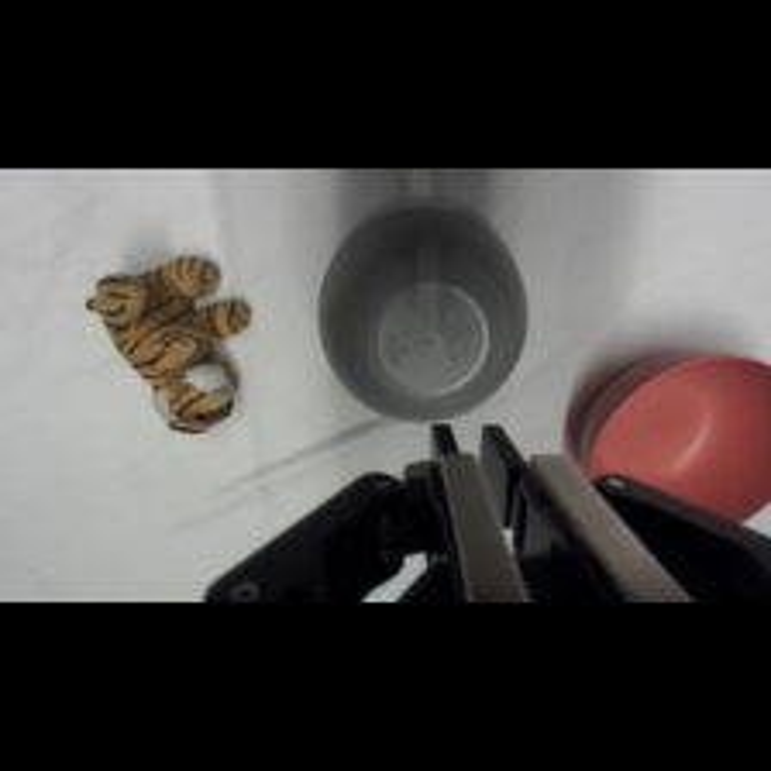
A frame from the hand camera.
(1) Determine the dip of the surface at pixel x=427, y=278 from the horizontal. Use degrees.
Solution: 24°.
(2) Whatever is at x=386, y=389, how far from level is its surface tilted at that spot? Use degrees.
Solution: 28°.
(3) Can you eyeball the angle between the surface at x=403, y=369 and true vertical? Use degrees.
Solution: 87°.
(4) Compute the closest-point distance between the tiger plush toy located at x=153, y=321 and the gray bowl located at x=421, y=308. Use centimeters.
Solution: 6.3 cm.
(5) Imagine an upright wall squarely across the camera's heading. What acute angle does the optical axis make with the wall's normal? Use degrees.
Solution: 69°.
